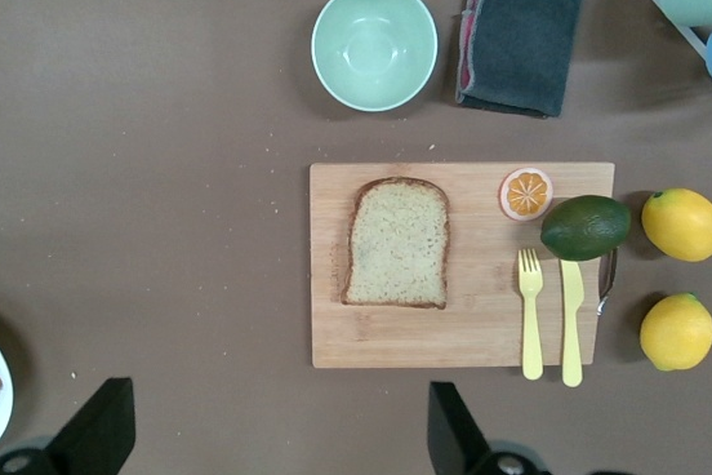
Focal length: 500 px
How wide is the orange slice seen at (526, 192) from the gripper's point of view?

0.057 m

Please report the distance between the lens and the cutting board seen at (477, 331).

0.575 m

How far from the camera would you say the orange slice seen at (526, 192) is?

0.536 m

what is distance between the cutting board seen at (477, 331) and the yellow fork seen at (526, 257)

0.102 m

